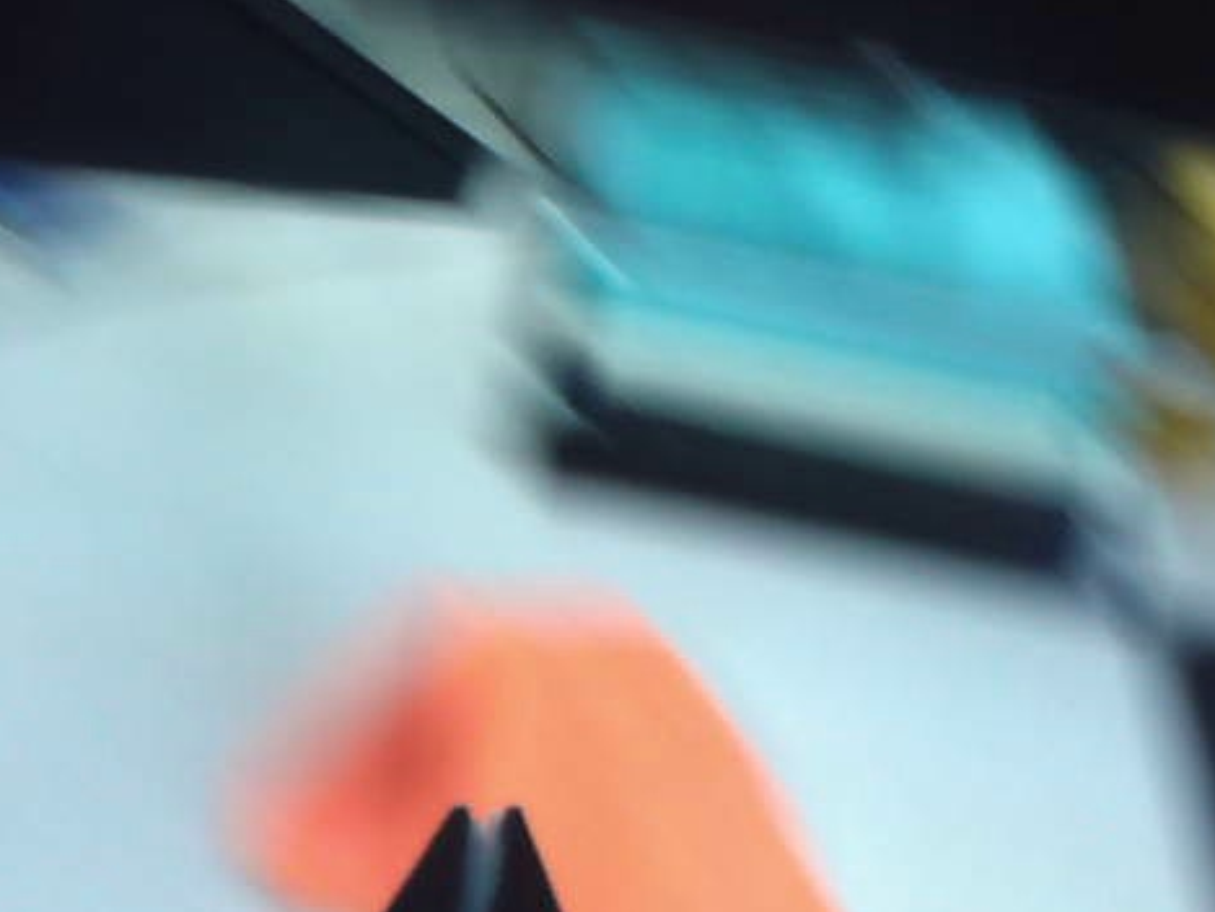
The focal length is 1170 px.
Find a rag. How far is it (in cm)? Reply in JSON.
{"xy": [579, 757], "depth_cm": 46.8}
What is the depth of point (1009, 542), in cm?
55.7
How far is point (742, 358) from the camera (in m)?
0.552
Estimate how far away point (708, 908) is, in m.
0.458
